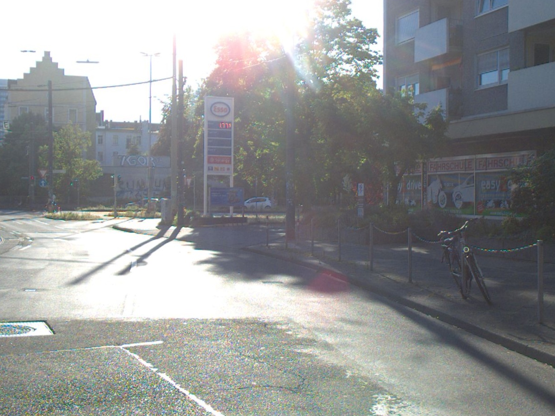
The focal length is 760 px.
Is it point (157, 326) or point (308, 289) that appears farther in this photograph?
point (308, 289)

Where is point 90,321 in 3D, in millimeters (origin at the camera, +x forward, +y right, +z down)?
(9491, -2313, 1341)

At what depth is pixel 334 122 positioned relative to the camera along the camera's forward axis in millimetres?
28212

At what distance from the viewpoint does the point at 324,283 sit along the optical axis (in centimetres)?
1446

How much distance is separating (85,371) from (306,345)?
7.98 feet

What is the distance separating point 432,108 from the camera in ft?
104

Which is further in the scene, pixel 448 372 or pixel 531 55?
pixel 531 55

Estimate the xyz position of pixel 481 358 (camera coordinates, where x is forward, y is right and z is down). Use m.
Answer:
(7.59, 2.05, 1.45)

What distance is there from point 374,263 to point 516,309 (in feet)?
24.2

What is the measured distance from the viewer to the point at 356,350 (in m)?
7.89

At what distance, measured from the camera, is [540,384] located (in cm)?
644

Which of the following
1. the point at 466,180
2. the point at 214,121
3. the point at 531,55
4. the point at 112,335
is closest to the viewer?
the point at 112,335

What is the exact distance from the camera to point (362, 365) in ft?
23.4

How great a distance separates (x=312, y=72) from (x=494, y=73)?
26527 millimetres

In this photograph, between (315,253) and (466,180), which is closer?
(315,253)

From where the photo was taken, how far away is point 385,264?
56.9ft

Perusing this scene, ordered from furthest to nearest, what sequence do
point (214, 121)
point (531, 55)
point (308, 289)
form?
point (214, 121), point (531, 55), point (308, 289)

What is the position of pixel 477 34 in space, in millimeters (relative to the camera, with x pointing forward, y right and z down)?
(29799, 7944, -6562)

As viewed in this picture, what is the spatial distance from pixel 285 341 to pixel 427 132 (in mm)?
20676

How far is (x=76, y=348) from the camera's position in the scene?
7822 millimetres

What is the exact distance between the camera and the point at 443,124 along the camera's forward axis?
2777cm

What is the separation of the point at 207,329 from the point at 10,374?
287 cm

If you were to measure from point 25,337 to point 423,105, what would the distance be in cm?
2623
